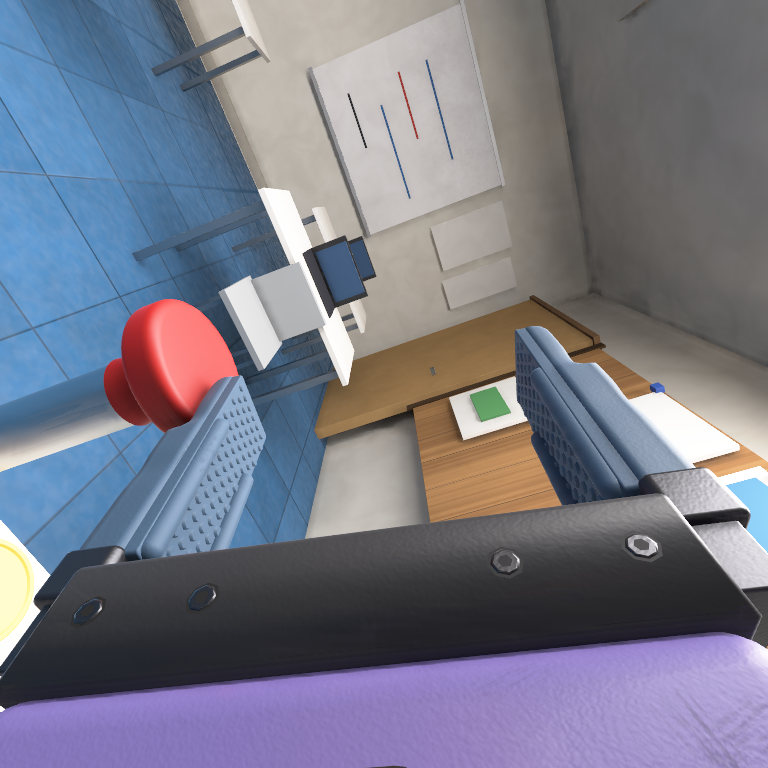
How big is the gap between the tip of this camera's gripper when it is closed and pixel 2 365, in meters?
1.557

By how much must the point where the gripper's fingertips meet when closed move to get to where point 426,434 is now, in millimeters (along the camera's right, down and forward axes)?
(301, 356, 2873)

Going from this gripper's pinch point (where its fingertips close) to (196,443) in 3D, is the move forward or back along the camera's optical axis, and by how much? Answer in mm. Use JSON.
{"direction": "back", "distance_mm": 37}

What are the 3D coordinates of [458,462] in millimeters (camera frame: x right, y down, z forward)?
(453, 478, 2604)

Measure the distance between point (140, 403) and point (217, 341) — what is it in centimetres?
4.4

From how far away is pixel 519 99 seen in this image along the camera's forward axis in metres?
4.279

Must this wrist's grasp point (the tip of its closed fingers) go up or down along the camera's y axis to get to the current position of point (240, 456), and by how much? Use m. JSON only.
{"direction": "down", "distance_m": 0.022}

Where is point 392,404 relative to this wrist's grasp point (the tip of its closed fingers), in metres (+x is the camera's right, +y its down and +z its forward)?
(0.074, 0.174, 3.507)

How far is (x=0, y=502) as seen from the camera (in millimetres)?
1122

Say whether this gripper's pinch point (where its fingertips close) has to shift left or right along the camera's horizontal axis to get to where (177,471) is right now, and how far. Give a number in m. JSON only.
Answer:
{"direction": "left", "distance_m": 0.051}

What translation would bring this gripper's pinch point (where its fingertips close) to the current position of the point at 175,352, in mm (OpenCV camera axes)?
(-66, -11, -16)

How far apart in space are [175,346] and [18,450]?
75 mm

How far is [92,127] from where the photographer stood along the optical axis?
2.041m

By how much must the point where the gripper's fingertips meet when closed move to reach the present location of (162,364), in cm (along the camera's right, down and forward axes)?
(-6.6, -0.7, -2.4)

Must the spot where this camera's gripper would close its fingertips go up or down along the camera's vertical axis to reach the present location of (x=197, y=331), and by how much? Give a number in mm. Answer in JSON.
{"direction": "up", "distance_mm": 20}

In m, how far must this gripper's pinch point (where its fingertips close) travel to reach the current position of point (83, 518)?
1.568

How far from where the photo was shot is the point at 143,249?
2013 mm

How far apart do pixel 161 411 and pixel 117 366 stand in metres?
0.032

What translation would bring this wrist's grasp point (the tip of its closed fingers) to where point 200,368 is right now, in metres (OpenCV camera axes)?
(-0.063, -0.006, -0.004)

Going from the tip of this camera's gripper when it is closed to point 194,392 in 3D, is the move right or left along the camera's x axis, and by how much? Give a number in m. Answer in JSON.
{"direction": "left", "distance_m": 0.062}
